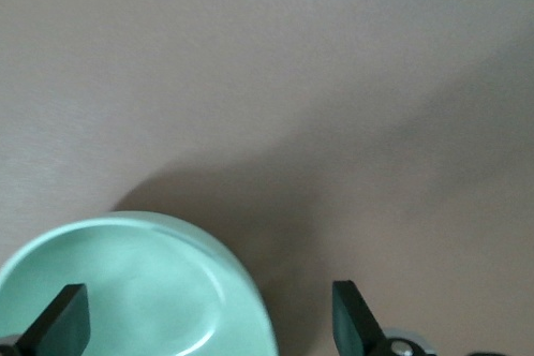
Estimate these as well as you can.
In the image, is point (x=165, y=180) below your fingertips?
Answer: No
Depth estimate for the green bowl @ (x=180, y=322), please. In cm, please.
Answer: 22.7 cm
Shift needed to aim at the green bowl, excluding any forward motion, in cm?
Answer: Left 2.1 cm, down 5.0 cm
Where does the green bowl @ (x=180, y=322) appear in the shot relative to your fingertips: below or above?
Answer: Below
